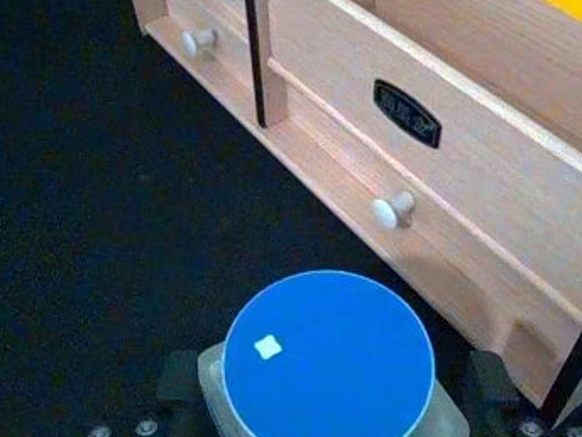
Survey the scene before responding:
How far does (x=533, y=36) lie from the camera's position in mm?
223

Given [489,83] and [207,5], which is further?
[207,5]

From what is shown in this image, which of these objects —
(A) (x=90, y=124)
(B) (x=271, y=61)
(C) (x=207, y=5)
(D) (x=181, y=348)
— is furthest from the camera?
(A) (x=90, y=124)

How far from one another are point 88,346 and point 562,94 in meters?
0.189

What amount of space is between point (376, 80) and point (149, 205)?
0.388 ft

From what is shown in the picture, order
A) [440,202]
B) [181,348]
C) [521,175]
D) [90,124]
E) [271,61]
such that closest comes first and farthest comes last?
[521,175]
[440,202]
[181,348]
[271,61]
[90,124]

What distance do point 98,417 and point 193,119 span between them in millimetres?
145

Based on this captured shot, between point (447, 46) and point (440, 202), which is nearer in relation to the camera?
point (440, 202)

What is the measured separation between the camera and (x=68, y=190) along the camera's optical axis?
0.290 m

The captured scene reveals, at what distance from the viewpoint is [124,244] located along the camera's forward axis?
27.1 centimetres

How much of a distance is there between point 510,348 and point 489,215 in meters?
0.052

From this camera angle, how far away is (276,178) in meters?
0.291

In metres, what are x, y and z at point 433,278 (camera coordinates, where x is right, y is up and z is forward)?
(0.051, -0.021, 0.240)

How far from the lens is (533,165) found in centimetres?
17.3

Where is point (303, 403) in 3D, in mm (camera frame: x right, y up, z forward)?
(3, -43, 158)

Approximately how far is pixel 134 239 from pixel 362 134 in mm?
103

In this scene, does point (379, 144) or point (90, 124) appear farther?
point (90, 124)

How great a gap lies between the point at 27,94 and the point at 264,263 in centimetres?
16.0

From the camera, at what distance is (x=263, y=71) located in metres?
0.271

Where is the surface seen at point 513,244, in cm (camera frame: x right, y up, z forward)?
(6.6, -0.8, 19.7)

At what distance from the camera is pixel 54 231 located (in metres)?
0.276

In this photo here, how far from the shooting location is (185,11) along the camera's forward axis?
12.85 inches

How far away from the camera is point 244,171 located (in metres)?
0.294
